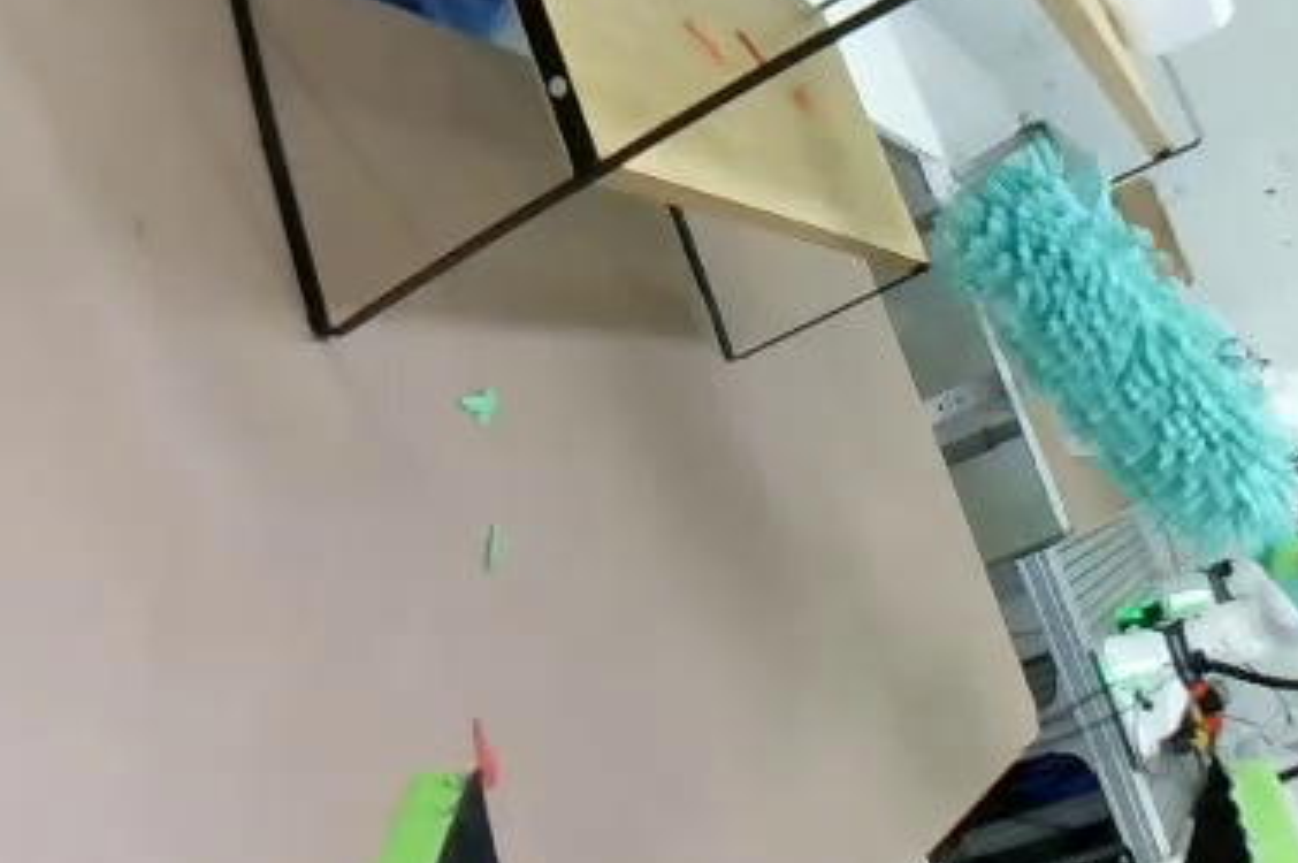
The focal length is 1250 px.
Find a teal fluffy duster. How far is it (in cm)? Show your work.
Location: (1137, 364)
Opposite edges: (1064, 415), (1196, 304)
Apparent size = √((1196 - 1064)² + (415 - 304)²) = 172 px
True size ≈ 10.1 cm
Distance from the camera = focal length × true size / apparent size = 1250 × 10.1 / 172 = 73.4 cm
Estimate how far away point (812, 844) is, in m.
0.727
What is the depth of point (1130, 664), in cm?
205.3
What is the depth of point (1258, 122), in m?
3.399
